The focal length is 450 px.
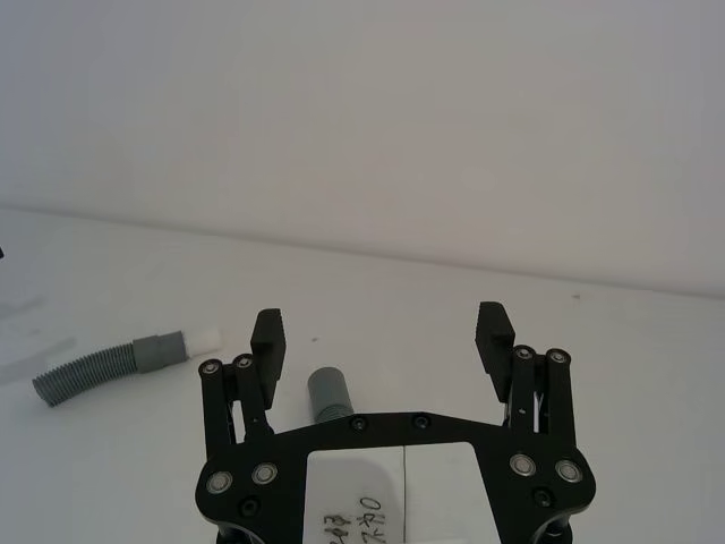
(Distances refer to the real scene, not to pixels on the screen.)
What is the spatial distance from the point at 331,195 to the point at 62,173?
0.319m

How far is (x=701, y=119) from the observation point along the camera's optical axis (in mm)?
357

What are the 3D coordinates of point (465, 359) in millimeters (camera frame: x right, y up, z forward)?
(82, -72, 364)

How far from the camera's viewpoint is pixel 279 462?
0.111m

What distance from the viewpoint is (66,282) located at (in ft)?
1.400

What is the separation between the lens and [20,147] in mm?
498

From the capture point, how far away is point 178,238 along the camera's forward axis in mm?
503

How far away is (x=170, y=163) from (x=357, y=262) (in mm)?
229

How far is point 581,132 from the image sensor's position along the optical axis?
380 millimetres

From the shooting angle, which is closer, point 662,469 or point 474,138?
point 662,469

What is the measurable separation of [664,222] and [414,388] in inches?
11.35

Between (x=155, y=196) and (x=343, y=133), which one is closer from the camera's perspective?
(x=343, y=133)

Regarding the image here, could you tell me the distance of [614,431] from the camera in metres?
0.313

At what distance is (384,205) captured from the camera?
460 mm

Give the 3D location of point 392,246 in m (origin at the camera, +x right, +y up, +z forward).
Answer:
(0.030, 0.028, 0.487)

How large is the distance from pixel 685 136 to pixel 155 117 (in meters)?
0.489

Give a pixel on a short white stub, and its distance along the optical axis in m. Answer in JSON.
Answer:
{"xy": [205, 338], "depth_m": 0.372}

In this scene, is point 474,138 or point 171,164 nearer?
point 474,138
